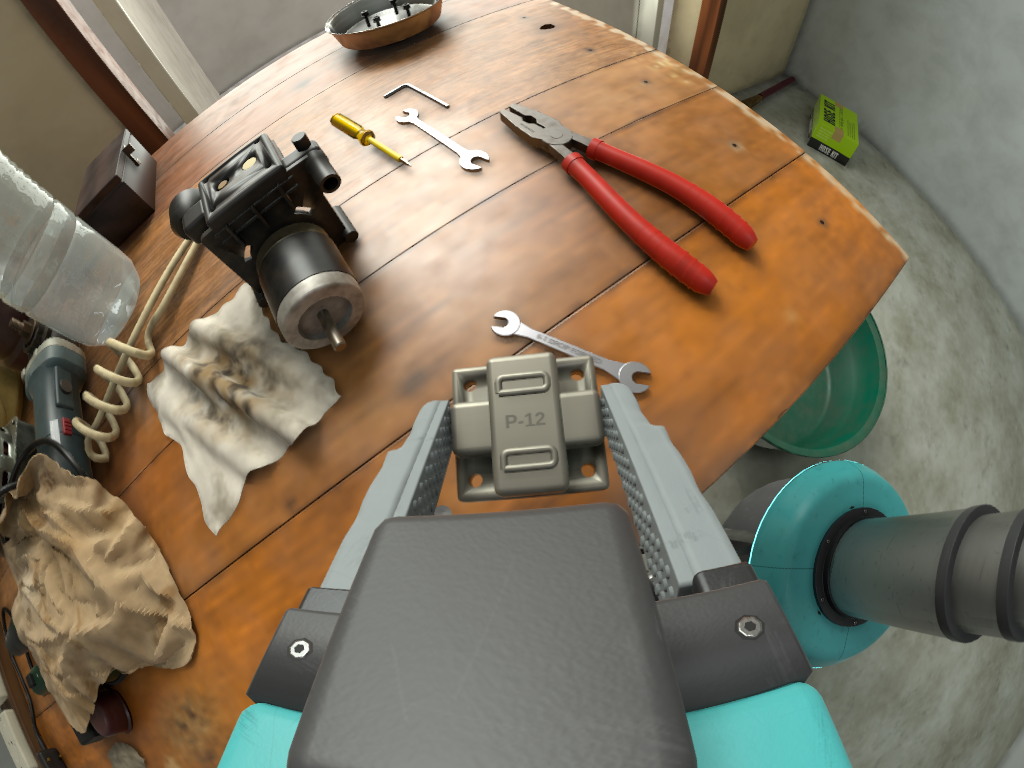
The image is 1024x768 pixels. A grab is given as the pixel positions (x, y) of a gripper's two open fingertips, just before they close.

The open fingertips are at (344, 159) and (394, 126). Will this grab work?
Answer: Yes

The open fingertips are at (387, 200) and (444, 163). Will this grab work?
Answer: No

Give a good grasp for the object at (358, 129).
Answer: [[353, 153], [384, 130]]

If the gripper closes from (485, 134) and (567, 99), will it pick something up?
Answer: No

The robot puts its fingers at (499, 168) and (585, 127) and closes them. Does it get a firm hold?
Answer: No

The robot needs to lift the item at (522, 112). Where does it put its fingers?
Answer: [[582, 223], [659, 163]]

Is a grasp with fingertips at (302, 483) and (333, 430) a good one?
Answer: No

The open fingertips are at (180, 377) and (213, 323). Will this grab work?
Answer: No

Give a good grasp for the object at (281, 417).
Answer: [[229, 423], [254, 376]]

